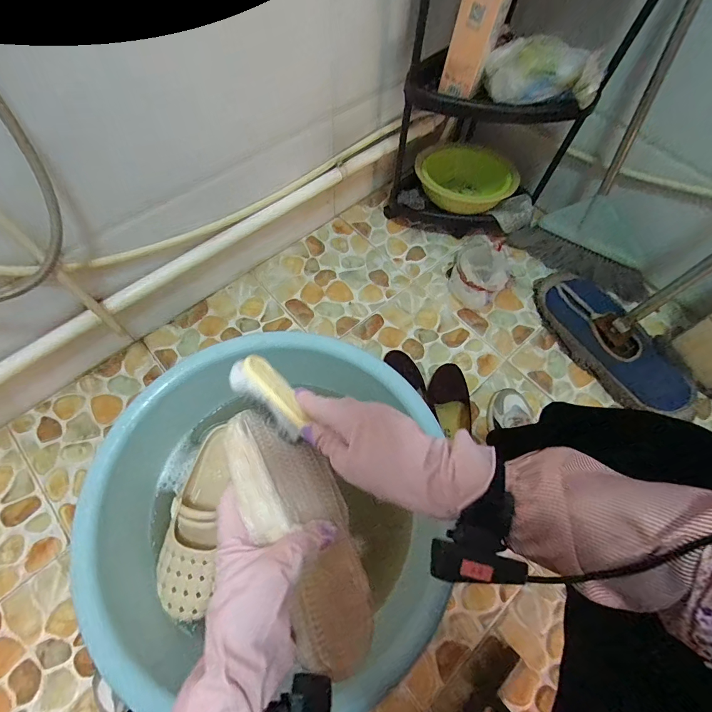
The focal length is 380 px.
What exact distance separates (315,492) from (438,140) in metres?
0.932

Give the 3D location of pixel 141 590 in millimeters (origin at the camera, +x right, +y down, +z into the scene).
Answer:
(-259, 283, 456)

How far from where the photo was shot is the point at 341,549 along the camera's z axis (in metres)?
0.345

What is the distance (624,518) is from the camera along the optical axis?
0.257 metres

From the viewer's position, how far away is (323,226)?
1018 millimetres

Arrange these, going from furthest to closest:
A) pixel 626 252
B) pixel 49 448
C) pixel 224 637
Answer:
1. pixel 626 252
2. pixel 49 448
3. pixel 224 637

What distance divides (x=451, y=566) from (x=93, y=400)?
32.49 inches

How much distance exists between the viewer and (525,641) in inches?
25.07

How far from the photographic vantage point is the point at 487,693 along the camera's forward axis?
23.27 inches

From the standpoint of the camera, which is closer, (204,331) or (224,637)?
(224,637)

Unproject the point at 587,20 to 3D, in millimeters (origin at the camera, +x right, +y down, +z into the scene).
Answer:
(411, -596, 670)

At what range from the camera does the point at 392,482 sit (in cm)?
31.0

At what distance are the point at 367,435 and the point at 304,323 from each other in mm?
617

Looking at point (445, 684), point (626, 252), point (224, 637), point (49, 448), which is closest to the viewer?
point (224, 637)

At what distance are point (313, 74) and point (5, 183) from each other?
0.545m

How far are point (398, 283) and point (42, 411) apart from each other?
0.845m

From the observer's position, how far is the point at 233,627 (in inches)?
10.21

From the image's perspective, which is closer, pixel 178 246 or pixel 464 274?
pixel 178 246

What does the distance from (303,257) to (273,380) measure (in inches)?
26.02

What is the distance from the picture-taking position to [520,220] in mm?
943

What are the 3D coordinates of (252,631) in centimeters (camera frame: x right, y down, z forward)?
(-7.1, 19.0, 26.1)

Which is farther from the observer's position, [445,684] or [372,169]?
[372,169]

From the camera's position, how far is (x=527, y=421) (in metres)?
0.727
